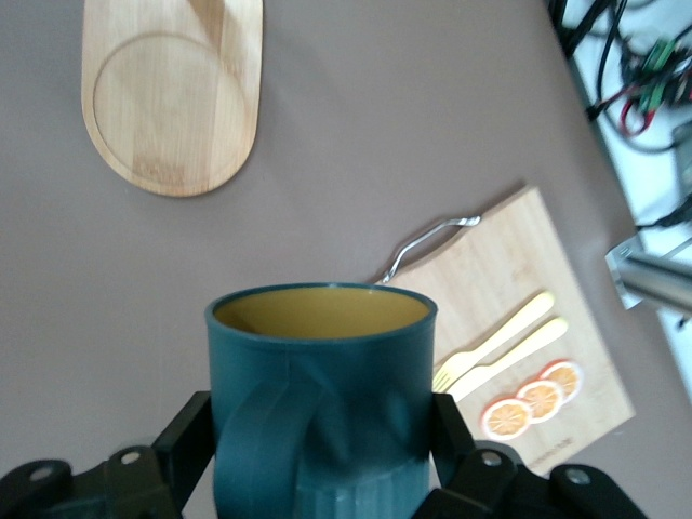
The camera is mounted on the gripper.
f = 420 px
the spot at (112, 372) camera distance (millimeters): 399
nearest to cam (the spot at (382, 143)|the spot at (513, 369)): spot at (382, 143)
true distance the spot at (602, 407) to the spot at (215, 159) (millimeters): 514
